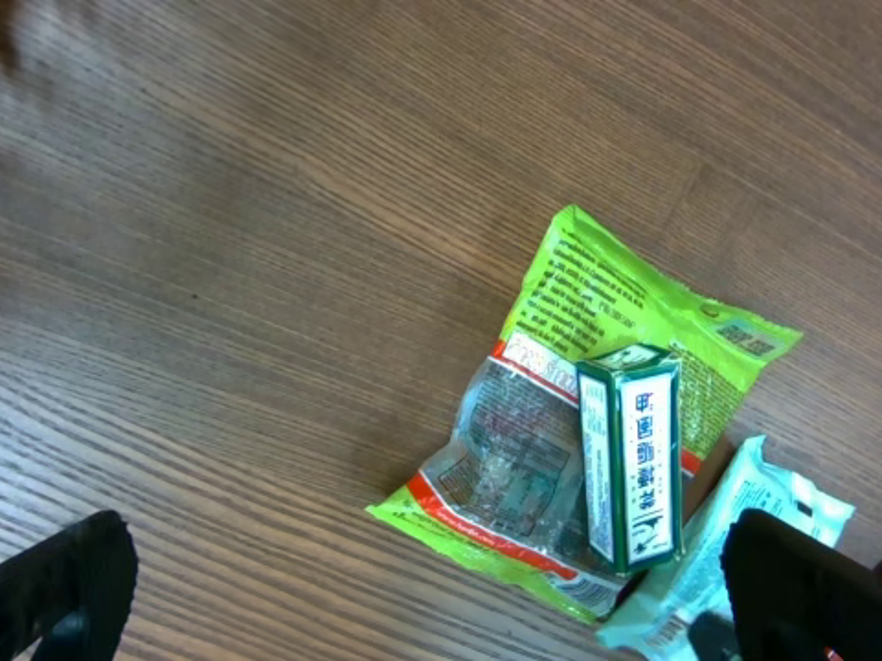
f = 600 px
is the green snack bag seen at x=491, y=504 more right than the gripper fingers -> Yes.
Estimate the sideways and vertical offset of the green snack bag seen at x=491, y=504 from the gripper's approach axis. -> Right 25 mm / down 104 mm.
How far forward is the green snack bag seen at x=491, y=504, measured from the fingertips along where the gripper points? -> 124 mm.
